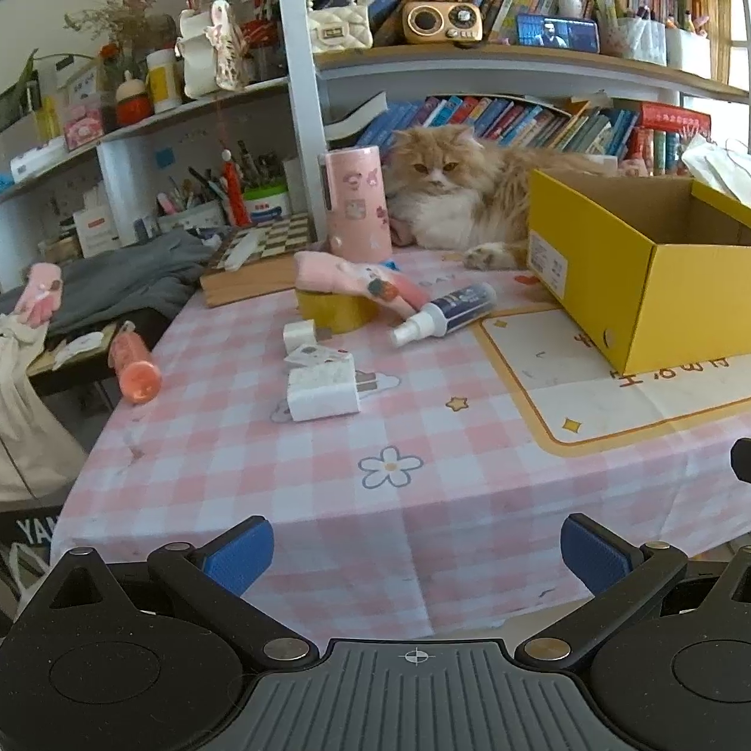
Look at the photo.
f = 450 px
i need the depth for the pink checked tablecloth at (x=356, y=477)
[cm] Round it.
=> 28 centimeters
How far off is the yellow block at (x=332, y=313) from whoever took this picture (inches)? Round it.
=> 16 inches
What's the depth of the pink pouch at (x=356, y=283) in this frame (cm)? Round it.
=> 40 centimeters
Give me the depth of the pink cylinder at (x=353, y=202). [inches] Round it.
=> 21 inches
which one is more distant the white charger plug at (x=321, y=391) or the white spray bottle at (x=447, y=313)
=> The white spray bottle
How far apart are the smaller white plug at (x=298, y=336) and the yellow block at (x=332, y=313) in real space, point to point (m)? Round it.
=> 0.05 meters
